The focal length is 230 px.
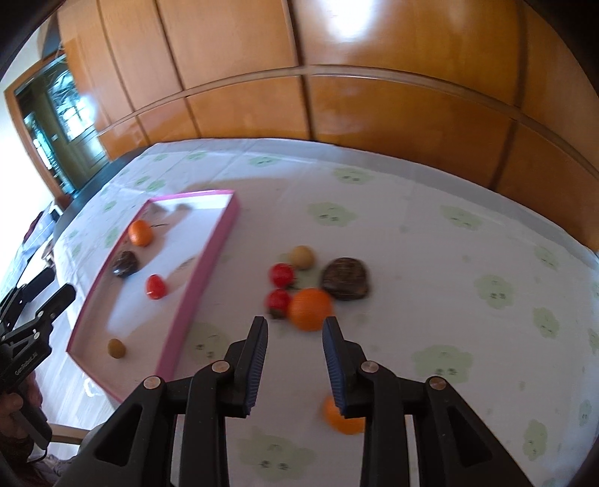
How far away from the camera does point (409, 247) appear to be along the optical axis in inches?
9.84

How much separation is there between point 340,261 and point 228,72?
0.493 meters

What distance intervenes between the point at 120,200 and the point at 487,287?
0.745 meters

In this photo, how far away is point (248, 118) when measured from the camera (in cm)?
46.9

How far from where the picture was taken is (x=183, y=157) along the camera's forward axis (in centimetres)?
49.6

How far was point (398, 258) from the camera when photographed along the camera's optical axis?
0.798 feet

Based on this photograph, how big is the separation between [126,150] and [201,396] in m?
1.362

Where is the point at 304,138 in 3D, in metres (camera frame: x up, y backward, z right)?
(0.270, -0.454, 0.021)

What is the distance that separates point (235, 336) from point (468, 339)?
238mm

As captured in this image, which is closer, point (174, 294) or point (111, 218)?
point (174, 294)

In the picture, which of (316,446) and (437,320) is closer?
(316,446)

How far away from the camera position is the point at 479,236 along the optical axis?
0.789 feet

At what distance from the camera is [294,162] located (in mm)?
385

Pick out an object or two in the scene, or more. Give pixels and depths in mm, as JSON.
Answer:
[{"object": "dark brown fruit", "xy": [347, 279], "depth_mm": 214}, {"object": "pink-rimmed tray", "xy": [216, 240], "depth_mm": 268}, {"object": "yellow-brown fruit", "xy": [301, 257], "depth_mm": 242}]

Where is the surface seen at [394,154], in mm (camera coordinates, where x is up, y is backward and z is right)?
(205, -377, 191)

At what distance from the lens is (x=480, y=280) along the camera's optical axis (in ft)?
0.680

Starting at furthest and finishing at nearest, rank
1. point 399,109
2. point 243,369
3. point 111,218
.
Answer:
point 111,218 → point 399,109 → point 243,369

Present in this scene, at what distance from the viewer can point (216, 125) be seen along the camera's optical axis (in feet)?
1.727
